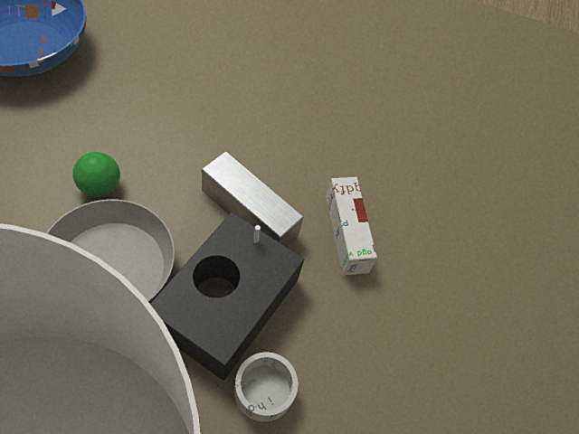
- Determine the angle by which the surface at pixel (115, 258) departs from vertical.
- 90 degrees.
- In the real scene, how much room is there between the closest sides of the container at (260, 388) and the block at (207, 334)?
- 7 mm.
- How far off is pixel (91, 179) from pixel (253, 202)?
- 139 mm.
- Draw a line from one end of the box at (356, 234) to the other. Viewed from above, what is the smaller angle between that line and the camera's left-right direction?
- 82 degrees.
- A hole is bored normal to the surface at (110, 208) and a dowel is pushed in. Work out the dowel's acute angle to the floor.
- 19 degrees.
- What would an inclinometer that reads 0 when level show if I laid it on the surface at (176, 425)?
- 0 degrees.
